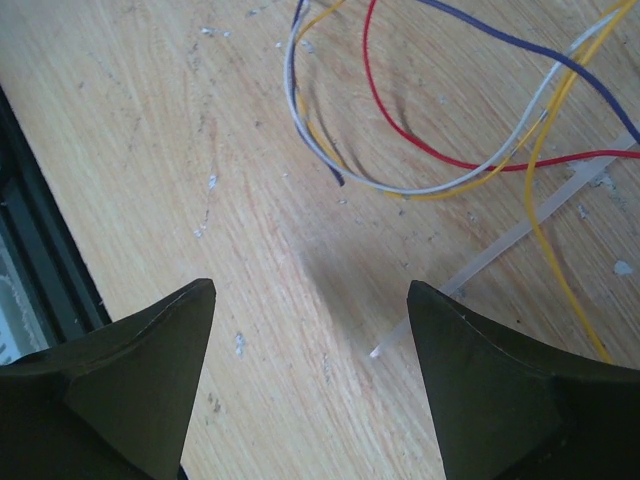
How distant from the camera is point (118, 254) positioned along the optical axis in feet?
0.785

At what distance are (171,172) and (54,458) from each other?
0.583ft

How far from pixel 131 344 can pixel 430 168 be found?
0.125 m

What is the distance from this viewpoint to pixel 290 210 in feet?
0.616

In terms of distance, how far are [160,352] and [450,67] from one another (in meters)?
0.145

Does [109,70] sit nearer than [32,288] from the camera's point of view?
Yes

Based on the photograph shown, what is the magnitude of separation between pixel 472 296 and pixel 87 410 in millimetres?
133

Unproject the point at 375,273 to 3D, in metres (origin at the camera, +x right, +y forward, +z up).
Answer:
(0.023, 0.171, -0.013)

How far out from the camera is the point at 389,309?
0.554ft

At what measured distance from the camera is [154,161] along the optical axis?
0.736 ft

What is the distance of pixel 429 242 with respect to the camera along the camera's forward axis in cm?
16.1

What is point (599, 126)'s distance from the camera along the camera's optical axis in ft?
0.443

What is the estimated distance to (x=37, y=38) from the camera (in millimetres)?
269

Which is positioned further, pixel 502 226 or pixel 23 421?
pixel 502 226

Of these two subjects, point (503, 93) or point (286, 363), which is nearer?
point (503, 93)

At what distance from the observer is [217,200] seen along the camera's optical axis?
20.6cm

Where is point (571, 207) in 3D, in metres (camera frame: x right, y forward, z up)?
(0.089, 0.139, 0.012)

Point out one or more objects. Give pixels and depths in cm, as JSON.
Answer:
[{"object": "whitish translucent strip", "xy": [500, 243], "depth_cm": 14.9}]
